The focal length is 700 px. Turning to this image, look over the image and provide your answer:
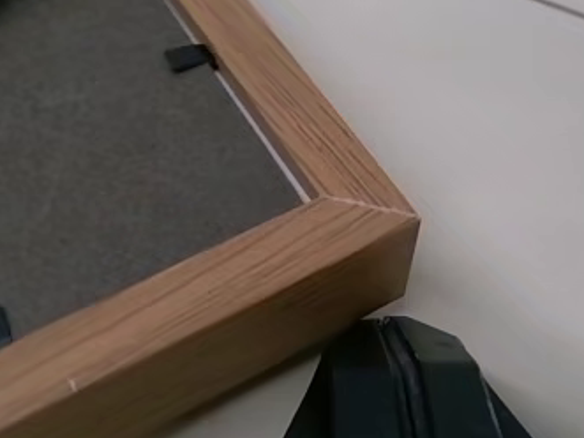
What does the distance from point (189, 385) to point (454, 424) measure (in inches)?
1.29

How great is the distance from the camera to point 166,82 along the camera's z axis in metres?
0.11

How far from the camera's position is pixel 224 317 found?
7.6 cm

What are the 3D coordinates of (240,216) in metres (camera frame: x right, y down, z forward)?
(-0.007, 0.000, 0.092)

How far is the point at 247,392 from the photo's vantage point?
92 mm

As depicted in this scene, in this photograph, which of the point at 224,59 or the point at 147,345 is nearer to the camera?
the point at 147,345

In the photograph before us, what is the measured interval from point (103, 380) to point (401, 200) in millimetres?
41

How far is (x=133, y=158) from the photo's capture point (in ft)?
0.33

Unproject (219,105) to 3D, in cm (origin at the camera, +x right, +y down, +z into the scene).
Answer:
(-1.1, -1.7, 10.6)

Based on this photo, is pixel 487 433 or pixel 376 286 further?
pixel 376 286

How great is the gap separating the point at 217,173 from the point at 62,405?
0.04m

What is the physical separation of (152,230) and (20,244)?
0.02 metres

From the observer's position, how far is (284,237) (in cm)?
8.3

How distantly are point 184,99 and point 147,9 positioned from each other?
0.02 m

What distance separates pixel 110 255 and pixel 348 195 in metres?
0.03

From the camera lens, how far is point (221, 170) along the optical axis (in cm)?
9.8

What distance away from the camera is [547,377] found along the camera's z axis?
3.85 inches

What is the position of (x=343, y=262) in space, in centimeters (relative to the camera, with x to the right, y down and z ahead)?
(0.6, 0.5, 8.1)

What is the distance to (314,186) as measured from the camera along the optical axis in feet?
0.29

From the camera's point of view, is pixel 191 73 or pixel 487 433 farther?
pixel 191 73

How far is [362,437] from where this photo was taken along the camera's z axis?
0.06 m
